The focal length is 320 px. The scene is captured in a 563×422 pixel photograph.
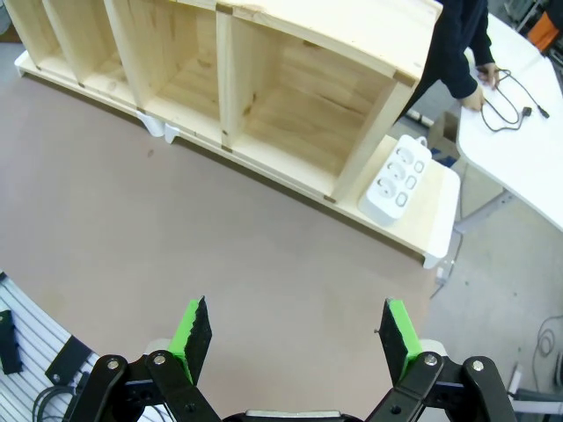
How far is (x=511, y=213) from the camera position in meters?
1.756

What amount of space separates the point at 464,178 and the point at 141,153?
6.155ft

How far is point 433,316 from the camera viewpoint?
143.3 cm

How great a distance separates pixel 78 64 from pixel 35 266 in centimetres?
40.3

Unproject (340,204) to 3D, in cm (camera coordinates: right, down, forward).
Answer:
(9.7, -2.4, 52.1)

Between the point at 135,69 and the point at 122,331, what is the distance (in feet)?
1.394

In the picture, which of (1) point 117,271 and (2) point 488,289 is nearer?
(1) point 117,271

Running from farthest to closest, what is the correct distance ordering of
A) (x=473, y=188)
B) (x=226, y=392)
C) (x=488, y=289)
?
(x=473, y=188) > (x=488, y=289) > (x=226, y=392)

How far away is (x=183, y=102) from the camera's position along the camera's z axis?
1.764 feet

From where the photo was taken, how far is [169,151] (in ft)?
1.885

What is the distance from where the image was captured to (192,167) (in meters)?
0.569

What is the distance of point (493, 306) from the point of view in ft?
4.907

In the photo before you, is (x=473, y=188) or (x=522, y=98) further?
(x=473, y=188)

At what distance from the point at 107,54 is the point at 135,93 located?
0.194 m

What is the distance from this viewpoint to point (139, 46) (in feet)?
1.369

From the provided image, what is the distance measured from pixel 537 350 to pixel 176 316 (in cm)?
214.4

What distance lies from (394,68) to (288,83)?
345 mm

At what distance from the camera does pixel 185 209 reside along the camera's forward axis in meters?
0.537

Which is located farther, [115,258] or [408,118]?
[408,118]

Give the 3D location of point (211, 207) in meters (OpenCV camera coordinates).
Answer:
(-0.124, -0.019, 0.546)

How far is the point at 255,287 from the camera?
50.6 centimetres

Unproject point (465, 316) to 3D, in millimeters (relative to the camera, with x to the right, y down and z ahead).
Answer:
(980, 520, 1452)

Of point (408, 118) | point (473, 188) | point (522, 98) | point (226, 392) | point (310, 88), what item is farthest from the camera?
point (408, 118)
